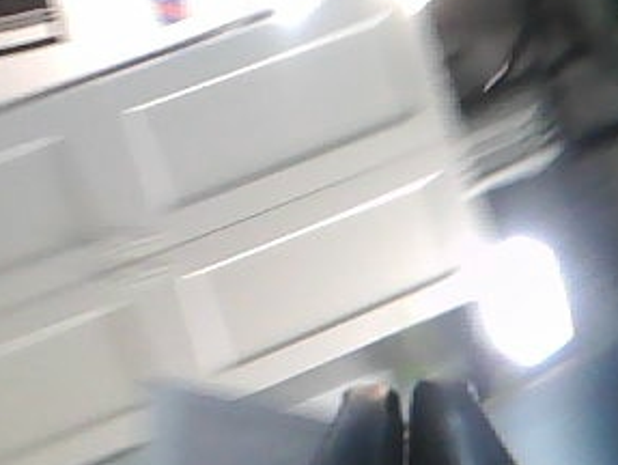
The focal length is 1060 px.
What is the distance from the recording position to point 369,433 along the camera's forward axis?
106 millimetres

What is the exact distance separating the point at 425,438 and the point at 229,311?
205.1cm

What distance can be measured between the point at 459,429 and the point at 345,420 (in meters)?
0.011

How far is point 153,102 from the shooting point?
2.155m

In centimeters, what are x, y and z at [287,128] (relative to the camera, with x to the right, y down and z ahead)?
(-4.3, -21.3, 215.4)

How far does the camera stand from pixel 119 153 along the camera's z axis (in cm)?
211.5

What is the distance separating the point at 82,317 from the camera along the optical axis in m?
2.158

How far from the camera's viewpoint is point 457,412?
11.1cm

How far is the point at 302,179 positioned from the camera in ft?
6.982

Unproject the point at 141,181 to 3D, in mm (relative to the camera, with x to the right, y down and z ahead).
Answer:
(-328, -100, 2117)

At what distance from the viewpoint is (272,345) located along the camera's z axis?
6.911 ft

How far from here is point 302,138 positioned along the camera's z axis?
2.153 metres

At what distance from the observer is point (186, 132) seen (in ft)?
7.033

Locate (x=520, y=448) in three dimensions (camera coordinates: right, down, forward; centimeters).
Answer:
(22.9, 23.5, 114.0)
